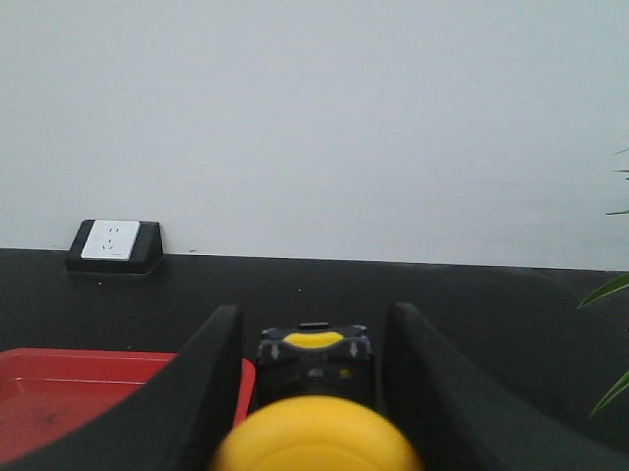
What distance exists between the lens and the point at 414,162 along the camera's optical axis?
87.9 centimetres

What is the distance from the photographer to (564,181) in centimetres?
88.0

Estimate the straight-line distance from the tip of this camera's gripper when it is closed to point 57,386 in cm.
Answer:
59.5

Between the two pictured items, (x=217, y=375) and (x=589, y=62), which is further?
(x=589, y=62)

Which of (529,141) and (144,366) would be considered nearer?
(144,366)

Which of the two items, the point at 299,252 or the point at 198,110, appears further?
the point at 299,252

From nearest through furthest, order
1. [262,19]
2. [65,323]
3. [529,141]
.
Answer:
[65,323] → [262,19] → [529,141]

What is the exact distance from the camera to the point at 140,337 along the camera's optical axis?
701 millimetres

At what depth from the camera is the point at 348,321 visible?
746 millimetres

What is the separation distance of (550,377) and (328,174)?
479mm

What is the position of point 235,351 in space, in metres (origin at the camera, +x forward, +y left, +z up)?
(0.107, 0.017, -0.029)

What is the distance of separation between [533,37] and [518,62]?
0.134 ft

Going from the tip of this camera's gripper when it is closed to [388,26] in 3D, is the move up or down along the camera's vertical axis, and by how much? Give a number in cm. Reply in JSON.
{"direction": "up", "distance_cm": 33.9}

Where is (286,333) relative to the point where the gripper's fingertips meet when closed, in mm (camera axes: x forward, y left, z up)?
(2, 7, 1)

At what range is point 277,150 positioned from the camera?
88.0cm

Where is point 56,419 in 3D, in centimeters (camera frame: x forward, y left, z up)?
(54.5, 28.7, -22.3)

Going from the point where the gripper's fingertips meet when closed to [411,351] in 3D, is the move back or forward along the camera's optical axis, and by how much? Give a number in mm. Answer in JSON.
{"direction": "back", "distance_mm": 25}

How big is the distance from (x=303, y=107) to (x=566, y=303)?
1.806 feet

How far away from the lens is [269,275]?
887 millimetres

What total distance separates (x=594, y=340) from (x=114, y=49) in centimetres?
87.4

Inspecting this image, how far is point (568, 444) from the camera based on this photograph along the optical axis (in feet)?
0.213

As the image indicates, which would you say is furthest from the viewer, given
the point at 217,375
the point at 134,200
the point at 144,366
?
the point at 134,200

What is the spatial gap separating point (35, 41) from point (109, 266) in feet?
1.305

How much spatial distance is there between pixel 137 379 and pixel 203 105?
46.7 cm

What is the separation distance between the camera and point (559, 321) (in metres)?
0.759

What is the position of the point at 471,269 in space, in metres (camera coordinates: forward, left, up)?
(0.923, -0.296, -0.094)

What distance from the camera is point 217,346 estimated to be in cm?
9.3
